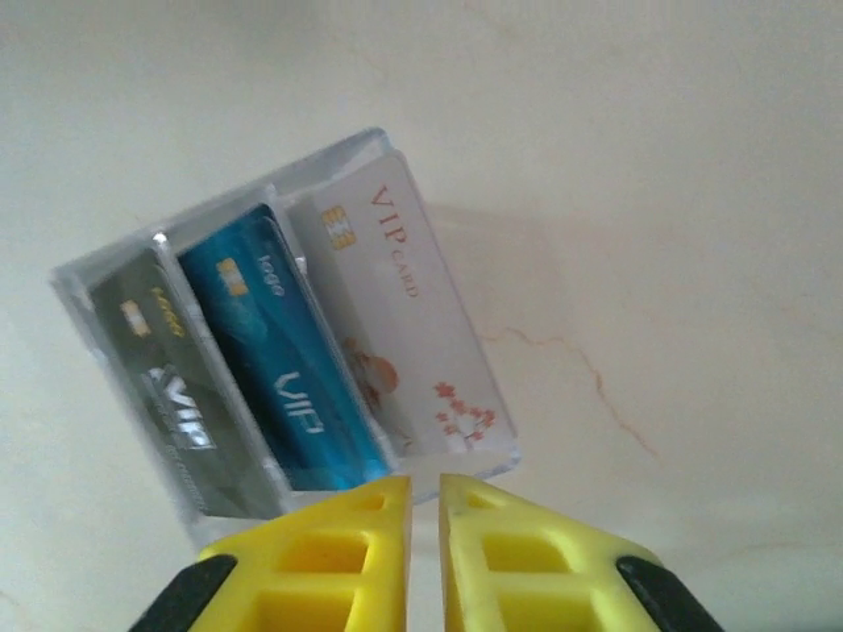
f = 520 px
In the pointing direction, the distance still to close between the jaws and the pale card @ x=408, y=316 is 6 cm.
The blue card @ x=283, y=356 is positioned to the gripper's left.
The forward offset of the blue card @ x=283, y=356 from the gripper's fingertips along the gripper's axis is 6 cm.
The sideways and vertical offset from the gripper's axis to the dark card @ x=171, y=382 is 8 cm left and 2 cm down.
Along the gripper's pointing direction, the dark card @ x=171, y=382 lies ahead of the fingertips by 7 cm.
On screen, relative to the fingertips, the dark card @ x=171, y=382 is higher.
